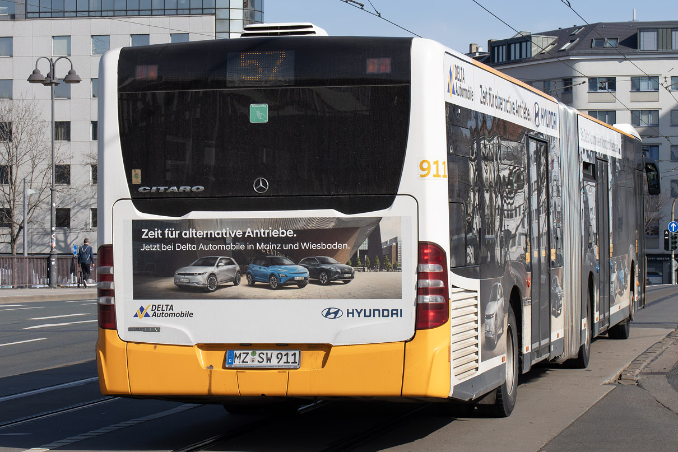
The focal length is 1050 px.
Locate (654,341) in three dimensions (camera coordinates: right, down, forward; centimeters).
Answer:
(515, 189, 1715)

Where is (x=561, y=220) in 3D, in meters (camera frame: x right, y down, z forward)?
(2.47, -0.06, 11.61)

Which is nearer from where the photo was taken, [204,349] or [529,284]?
[204,349]

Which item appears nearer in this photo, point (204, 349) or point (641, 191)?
point (204, 349)

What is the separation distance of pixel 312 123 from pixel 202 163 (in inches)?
33.6

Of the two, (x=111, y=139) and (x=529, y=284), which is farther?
(x=529, y=284)

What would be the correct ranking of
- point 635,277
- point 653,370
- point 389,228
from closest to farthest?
point 389,228 → point 653,370 → point 635,277

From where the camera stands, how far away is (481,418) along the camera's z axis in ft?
30.9

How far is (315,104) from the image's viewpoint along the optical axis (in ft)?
24.6

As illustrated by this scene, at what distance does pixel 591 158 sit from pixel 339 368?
24.7 feet

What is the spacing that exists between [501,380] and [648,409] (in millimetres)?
1996

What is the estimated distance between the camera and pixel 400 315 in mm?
7217

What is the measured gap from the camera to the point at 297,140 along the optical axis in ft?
24.5

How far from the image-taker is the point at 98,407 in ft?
34.0

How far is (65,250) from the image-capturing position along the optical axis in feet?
242

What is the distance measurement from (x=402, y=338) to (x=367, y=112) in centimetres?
160

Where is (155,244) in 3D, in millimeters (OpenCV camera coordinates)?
(-1325, 133, 7594)

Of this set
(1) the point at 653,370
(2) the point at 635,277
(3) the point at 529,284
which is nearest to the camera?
(3) the point at 529,284

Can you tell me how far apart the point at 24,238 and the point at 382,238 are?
48.6 metres

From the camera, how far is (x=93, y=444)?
26.9 ft

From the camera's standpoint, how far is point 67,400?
10835mm

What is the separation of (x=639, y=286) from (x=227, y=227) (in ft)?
41.6

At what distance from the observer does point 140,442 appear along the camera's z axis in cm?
834
